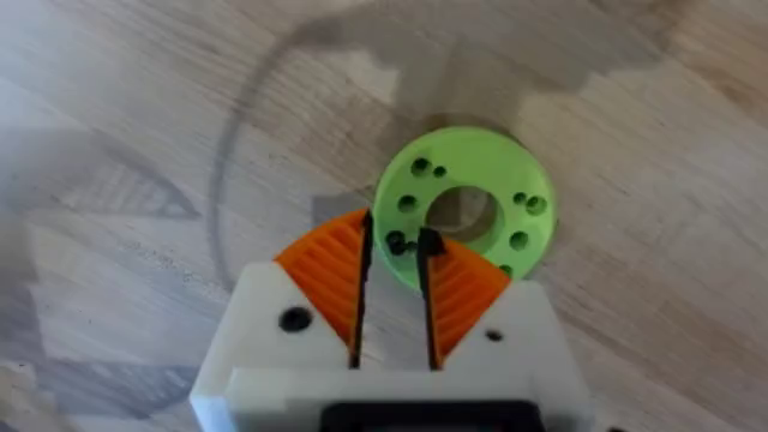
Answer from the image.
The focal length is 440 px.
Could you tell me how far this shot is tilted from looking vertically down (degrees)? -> ~20°
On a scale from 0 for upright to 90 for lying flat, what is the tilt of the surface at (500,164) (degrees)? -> ~87°
